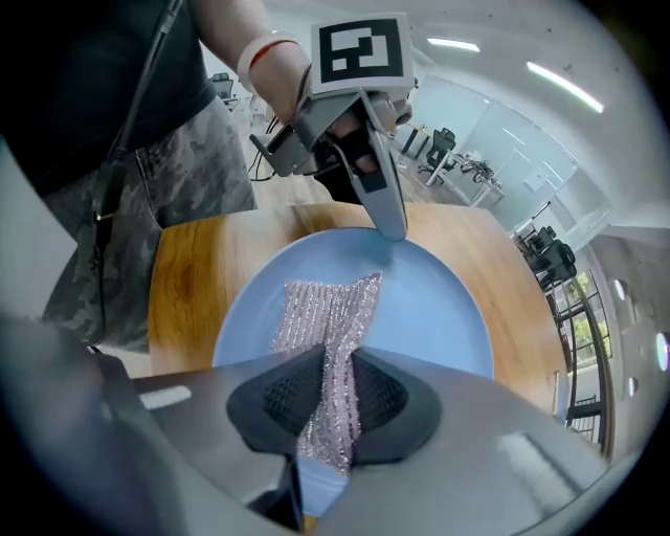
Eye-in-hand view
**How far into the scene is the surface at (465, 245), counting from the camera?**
About 268 millimeters.

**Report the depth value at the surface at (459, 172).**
About 2373 millimeters.

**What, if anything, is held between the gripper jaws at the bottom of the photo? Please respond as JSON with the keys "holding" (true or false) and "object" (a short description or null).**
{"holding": true, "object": "a sparkly, pinkish-silver piece of fabric-like material"}

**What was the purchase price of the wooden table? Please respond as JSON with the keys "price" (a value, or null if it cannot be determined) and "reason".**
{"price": null, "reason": "The purchase price of the table cannot be determined from the photo."}

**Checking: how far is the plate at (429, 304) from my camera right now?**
About 155 millimeters.

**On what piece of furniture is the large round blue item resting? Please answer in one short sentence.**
The large round blue item is resting on a wooden table.

